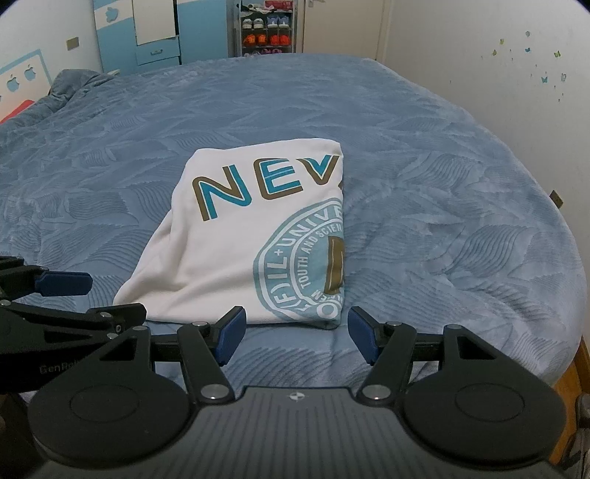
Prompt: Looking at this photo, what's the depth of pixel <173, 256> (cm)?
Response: 28.8 cm

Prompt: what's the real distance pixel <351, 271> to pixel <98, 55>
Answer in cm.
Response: 255.6 cm

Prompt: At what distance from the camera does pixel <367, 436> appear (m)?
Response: 0.043 m

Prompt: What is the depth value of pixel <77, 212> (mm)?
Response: 378 mm

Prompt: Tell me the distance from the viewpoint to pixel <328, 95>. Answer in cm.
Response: 63.5 cm

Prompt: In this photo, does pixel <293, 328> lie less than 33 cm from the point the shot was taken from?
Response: Yep

